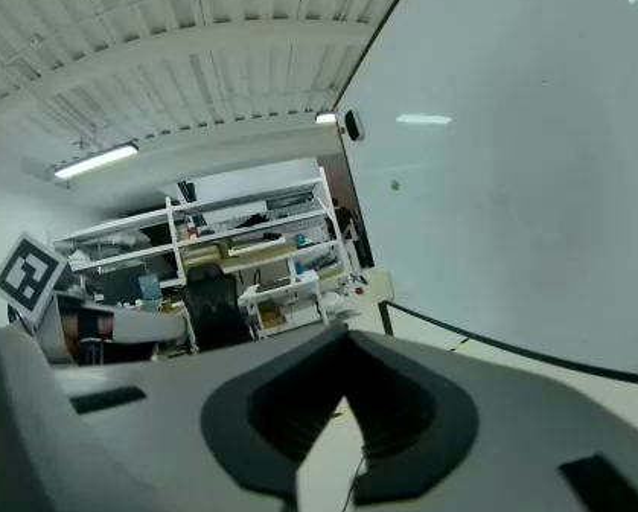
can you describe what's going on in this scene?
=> this is a tilted, wide-angle view of a workspace with a gripper's dark jaws at the bottom. a large whiteboard fills the right side, and white shelves packed with assorted stuff stand in the background. there's also a black chair, a black-and-white square marker on the left and lights on the white ceiling.
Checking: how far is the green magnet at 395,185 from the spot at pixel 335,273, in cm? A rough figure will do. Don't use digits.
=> Two hundred forty centimetres
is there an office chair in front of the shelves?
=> yes, there's a black office chair in front of the shelves.
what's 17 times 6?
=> 17 times 6 is 102.
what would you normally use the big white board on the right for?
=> it's normally used for writing and drawing with dry-erase markers.
